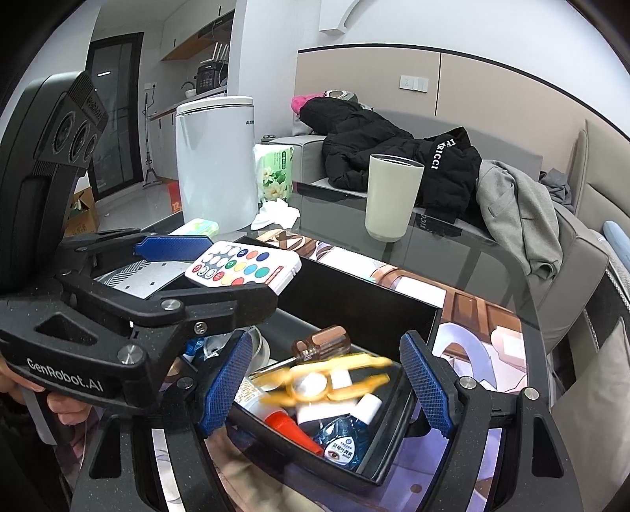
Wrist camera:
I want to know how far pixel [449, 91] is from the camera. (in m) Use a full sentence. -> In this image, the depth of pixel [449, 91] is roughly 0.936 meters.
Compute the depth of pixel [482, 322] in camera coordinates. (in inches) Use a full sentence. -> Pixel [482, 322] lies at roughly 9.4 inches from the camera.
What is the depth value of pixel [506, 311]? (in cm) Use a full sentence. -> Pixel [506, 311] sits 25.4 centimeters from the camera.
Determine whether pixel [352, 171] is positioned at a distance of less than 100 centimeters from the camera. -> yes
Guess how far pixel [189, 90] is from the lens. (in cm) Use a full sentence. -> The distance from the camera to pixel [189, 90] is 134.3 centimeters.
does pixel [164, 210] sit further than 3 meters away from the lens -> no
